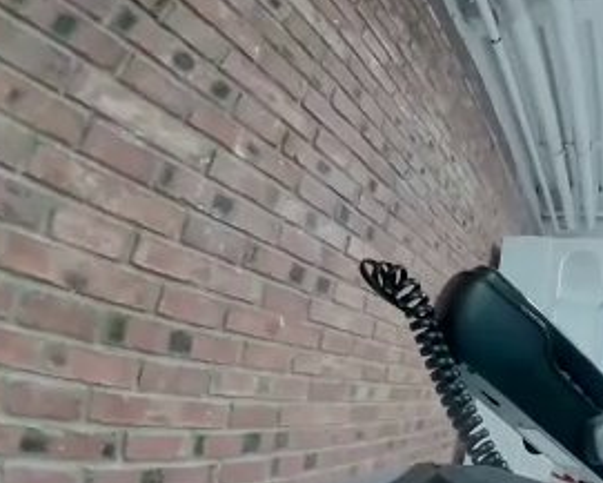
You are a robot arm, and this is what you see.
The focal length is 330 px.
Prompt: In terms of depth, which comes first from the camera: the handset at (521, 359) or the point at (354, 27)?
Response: handset at (521, 359)

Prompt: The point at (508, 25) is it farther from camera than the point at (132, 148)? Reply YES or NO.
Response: YES

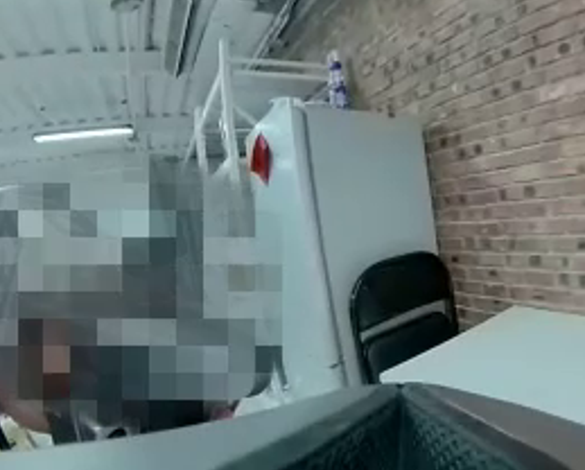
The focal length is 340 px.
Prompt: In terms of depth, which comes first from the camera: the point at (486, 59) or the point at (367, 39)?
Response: point at (486, 59)

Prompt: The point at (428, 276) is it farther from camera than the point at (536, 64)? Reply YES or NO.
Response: YES

